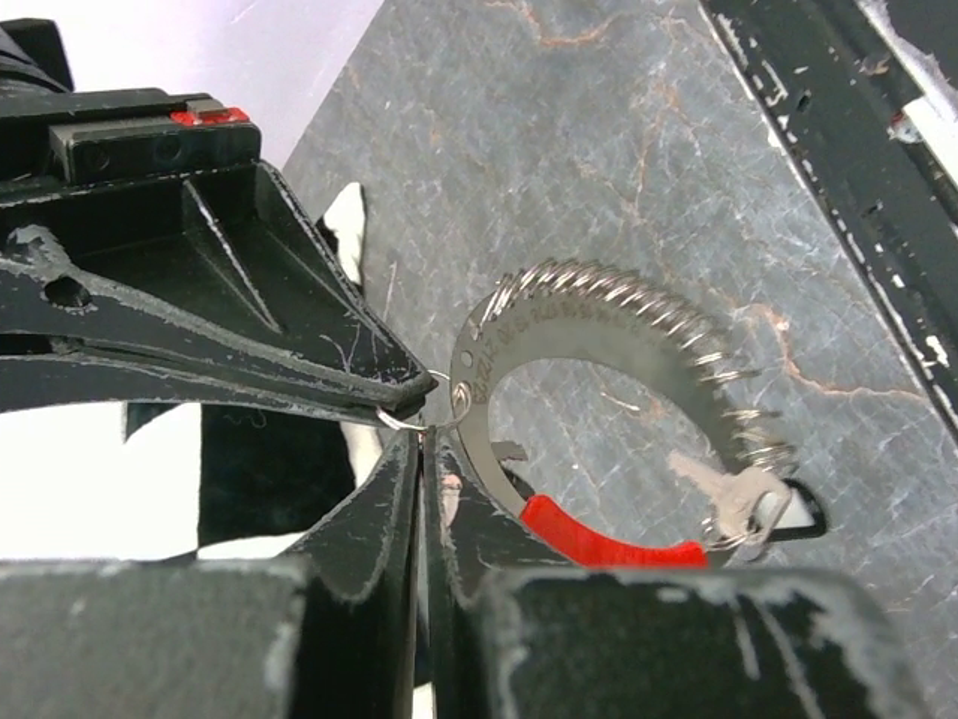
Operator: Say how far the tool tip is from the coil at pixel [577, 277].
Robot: 0.068 m
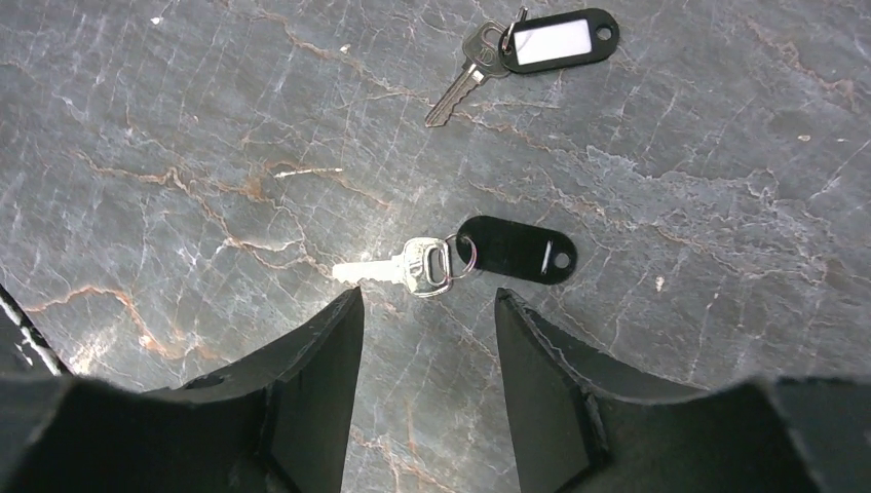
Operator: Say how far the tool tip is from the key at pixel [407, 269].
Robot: 0.042 m
